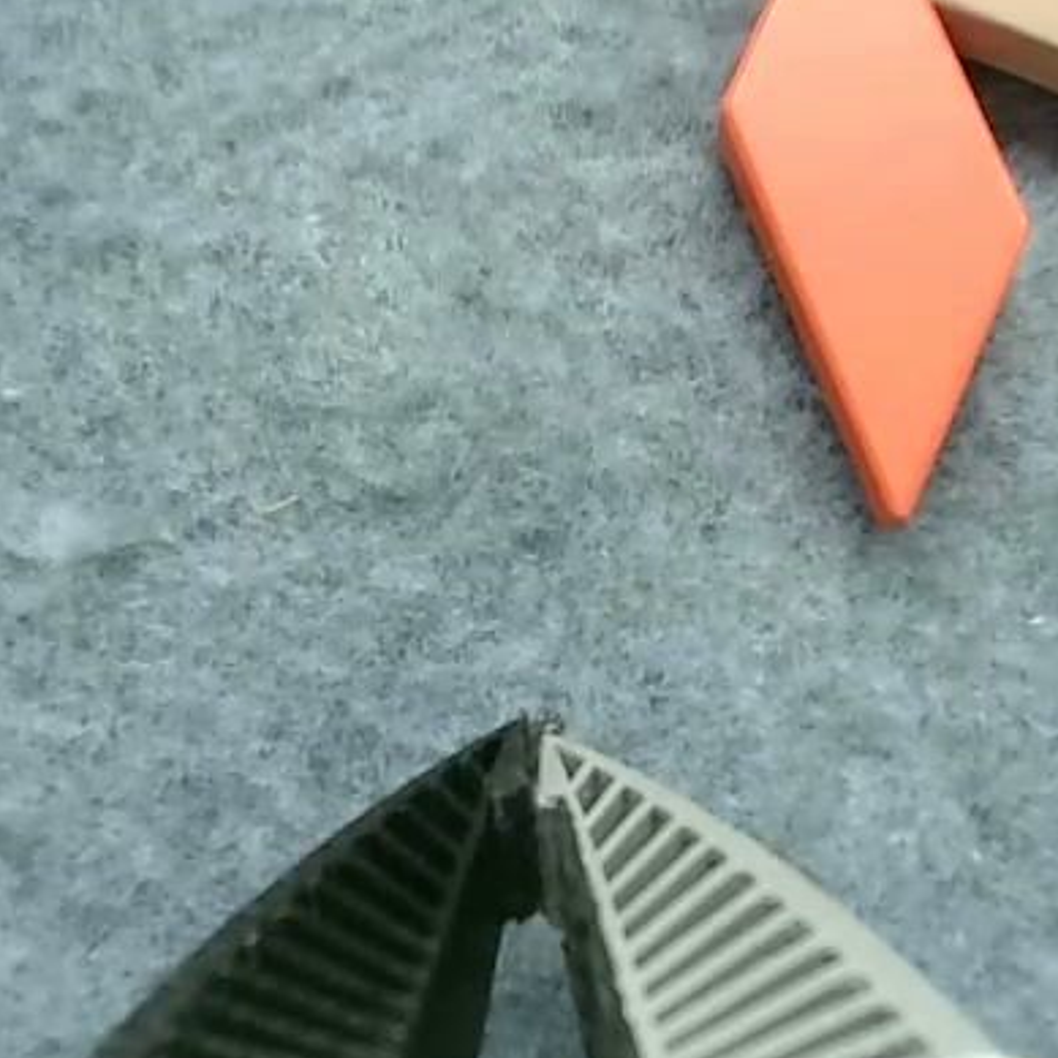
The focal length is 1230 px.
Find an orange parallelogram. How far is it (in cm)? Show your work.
Pixel: (860, 148)
Edge pixels: (770, 258), (1003, 160)
Apparent size = sqrt((1003 - 770)^2 + (258 - 160)^2) = 253 px
True size ≈ 2.6 cm
Distance = focal length * true size / apparent size = 1230 * 2.6 / 253 = 12.6 cm
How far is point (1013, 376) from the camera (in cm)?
13.5
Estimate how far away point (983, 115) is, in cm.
13.8
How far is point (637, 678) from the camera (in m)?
0.13
